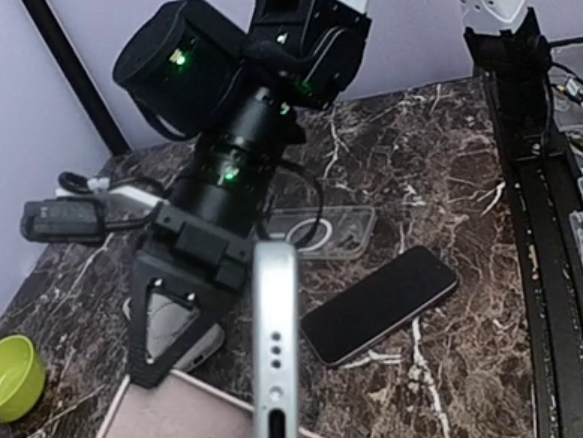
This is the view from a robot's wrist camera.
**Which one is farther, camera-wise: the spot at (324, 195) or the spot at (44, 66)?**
Between the spot at (324, 195) and the spot at (44, 66), the one lying at greater depth is the spot at (44, 66).

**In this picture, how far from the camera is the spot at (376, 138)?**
The z-distance from the camera to the spot at (376, 138) is 69.1 cm.

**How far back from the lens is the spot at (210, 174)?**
From where the picture was taken, the spot at (210, 174) is about 30.9 cm away.

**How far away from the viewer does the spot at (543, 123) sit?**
Seen from the camera, the spot at (543, 123) lies at a depth of 56.4 cm.

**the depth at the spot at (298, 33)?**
The spot at (298, 33) sits 31.5 cm from the camera.

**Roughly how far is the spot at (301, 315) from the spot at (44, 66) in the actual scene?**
As the crow flies, the spot at (301, 315) to the spot at (44, 66) is 73.1 cm.

